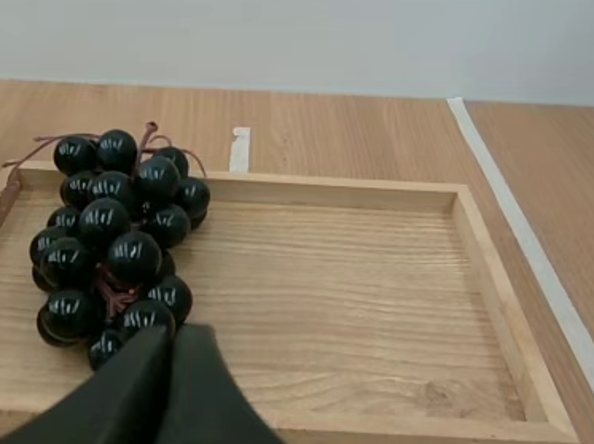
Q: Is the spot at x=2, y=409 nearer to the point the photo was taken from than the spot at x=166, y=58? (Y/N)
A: Y
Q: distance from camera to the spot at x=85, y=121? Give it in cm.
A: 42.2
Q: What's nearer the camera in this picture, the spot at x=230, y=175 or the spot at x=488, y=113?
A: spot at x=230, y=175
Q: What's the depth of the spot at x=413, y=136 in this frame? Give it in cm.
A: 44.0
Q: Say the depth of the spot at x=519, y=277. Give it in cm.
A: 33.4
